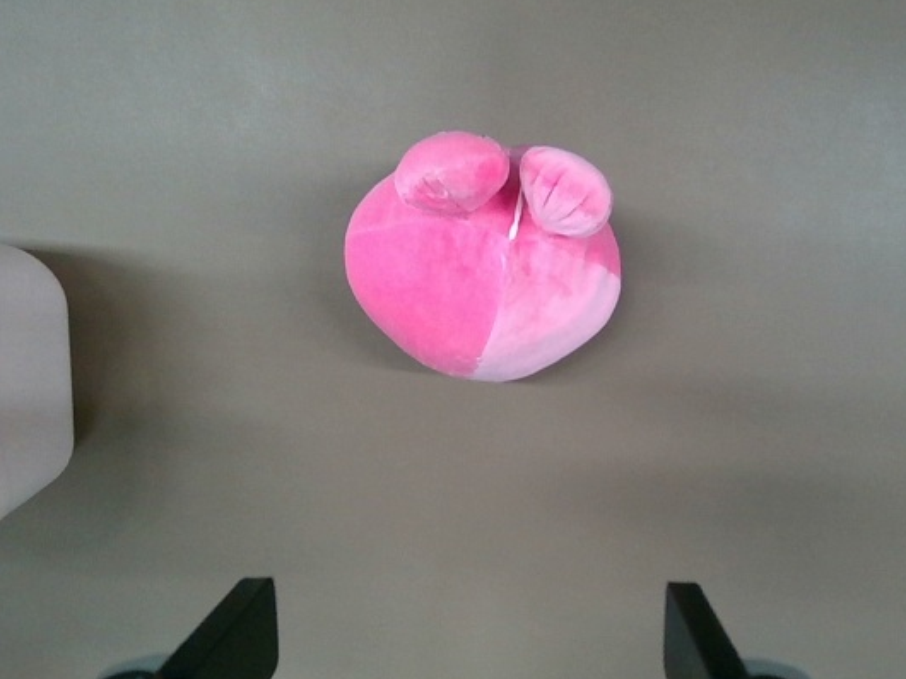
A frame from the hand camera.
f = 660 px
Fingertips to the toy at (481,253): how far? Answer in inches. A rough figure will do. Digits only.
9

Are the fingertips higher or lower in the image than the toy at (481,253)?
lower

